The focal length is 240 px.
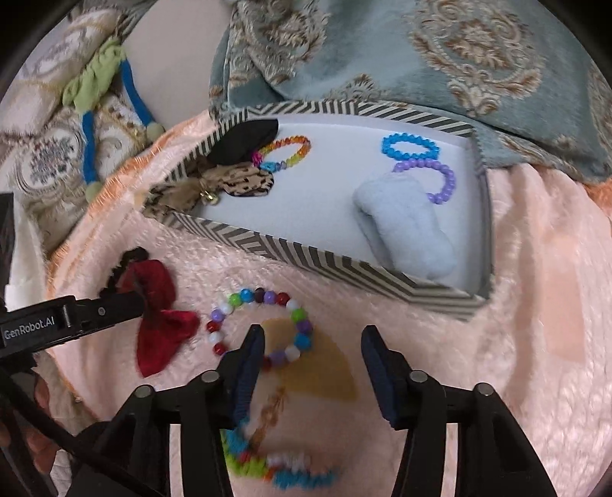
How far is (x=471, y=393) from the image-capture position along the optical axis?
0.062 meters

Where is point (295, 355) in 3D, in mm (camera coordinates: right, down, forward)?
(-8, 50, 134)

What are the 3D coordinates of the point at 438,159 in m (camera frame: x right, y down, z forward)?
(0.141, -0.121, 0.207)

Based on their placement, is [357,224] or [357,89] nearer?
[357,224]

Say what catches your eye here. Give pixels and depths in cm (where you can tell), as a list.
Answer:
- multicoloured round-bead bracelet (264, 329)
- pale blue fluffy scrunchie (406, 226): 12.6 cm
- chevron-striped white tray (306, 256): 14.5 cm
- bright spiky-bead bracelet (275, 466)

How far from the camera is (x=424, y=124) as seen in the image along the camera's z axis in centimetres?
21.6

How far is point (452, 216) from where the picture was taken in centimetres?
16.8

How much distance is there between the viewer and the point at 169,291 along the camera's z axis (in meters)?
0.168

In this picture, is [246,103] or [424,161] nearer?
[424,161]

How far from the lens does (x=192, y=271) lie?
0.617ft

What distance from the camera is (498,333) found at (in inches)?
4.38

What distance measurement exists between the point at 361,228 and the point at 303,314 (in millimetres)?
81

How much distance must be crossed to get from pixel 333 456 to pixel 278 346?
0.250 feet

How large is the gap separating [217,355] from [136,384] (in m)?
0.085

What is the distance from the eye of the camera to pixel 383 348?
0.304 ft

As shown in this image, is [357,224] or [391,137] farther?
[391,137]

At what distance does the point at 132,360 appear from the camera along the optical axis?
0.149 meters

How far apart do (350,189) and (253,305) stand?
0.433 ft
